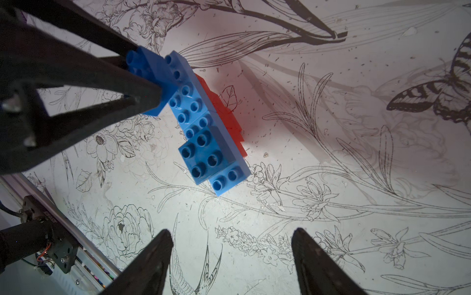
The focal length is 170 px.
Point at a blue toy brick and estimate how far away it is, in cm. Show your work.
Pixel: (231, 176)
Edges: (212, 188), (242, 169)
Apparent size = √((242 − 212)² + (188 − 169)²) = 36 px
True size ≈ 3.0 cm
Distance = focal length × true size / apparent size = 170 × 3.0 / 36 = 14.2 cm
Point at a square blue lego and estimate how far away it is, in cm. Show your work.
Pixel: (206, 154)
Edges: (186, 165), (225, 141)
Apparent size = √((225 − 186)² + (165 − 141)²) = 46 px
True size ≈ 3.4 cm
Distance = focal length × true size / apparent size = 170 × 3.4 / 46 = 12.6 cm
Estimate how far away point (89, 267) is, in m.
0.33
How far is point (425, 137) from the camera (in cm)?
15.3
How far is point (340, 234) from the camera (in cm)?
17.9
